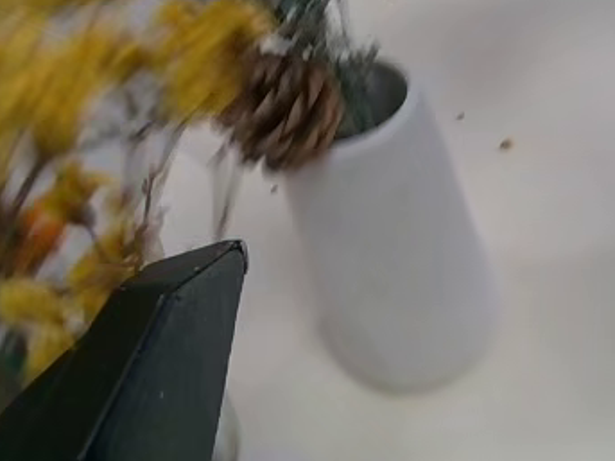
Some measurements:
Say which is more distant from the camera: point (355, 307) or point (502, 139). Point (502, 139)
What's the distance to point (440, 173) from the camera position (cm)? Approximately 25.2 cm
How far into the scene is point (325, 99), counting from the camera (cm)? Approximately 21.1 cm
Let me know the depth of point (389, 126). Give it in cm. Approximately 22.5 cm
